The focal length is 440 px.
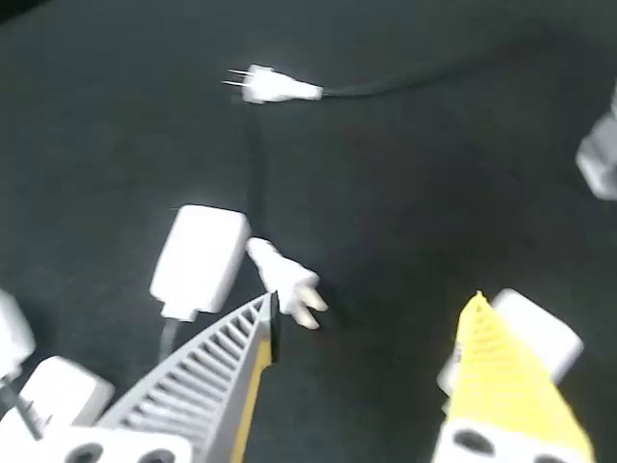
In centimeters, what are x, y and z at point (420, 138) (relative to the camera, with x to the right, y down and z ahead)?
(7.0, -5.0, 25.0)

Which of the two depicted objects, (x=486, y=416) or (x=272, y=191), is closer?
(x=486, y=416)

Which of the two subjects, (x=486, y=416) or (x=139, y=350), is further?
(x=139, y=350)

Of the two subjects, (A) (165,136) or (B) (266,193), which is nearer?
(B) (266,193)

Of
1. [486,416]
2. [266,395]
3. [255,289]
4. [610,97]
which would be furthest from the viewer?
[610,97]

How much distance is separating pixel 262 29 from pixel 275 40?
1.6 cm

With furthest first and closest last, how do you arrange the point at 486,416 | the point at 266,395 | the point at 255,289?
the point at 255,289, the point at 266,395, the point at 486,416

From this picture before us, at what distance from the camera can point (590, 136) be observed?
0.758 ft

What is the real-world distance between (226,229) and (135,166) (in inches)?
3.52

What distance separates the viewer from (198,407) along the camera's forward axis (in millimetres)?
82

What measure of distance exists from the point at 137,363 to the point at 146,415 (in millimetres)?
148

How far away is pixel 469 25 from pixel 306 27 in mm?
107

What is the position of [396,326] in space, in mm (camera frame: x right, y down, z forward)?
(46, 47, 204)

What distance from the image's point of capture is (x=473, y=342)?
3.97 inches

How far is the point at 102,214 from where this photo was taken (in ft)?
0.841

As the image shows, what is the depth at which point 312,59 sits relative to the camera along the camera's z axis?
0.951ft

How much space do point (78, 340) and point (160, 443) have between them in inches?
7.04

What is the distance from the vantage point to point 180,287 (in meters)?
0.208

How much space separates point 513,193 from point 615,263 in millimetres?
55

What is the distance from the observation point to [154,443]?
0.071m

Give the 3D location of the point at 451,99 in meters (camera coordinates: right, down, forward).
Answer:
(0.090, -0.074, 0.259)

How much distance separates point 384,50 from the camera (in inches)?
11.22

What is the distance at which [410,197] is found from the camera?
233 millimetres
